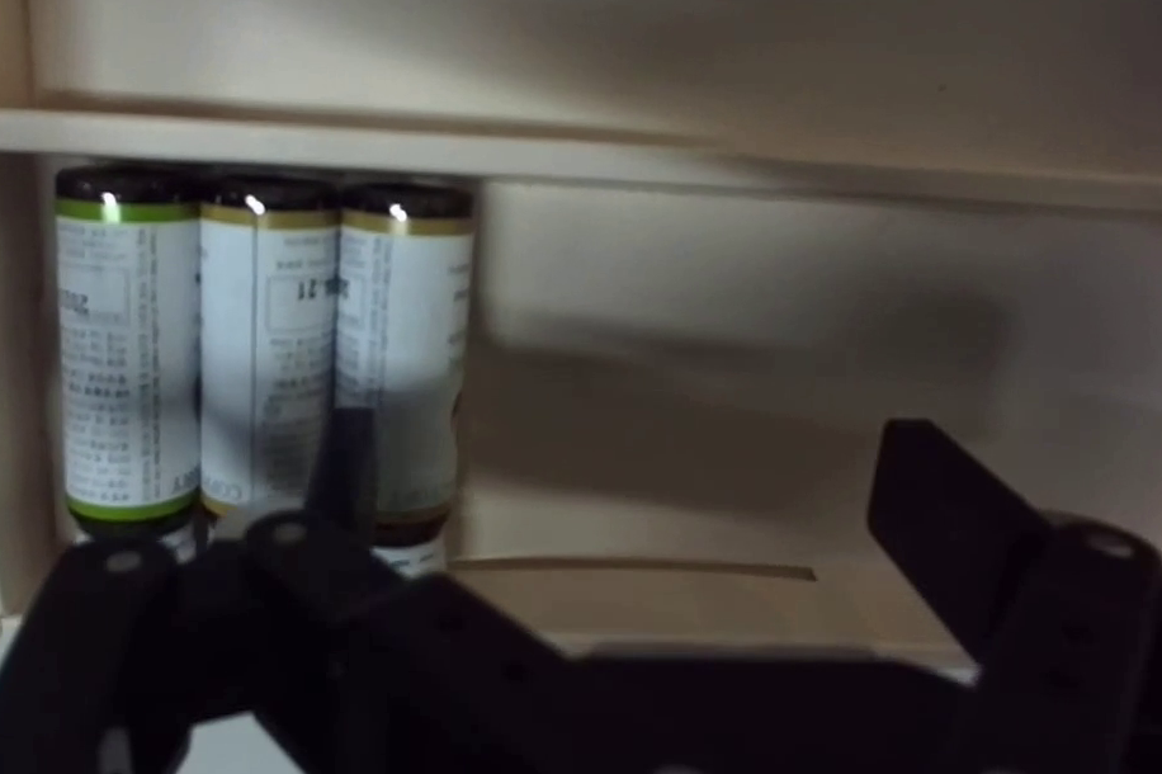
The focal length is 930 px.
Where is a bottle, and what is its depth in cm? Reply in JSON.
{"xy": [126, 206], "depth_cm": 15.3}
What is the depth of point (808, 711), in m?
0.089
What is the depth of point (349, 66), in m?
0.167
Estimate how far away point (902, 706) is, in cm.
8.9
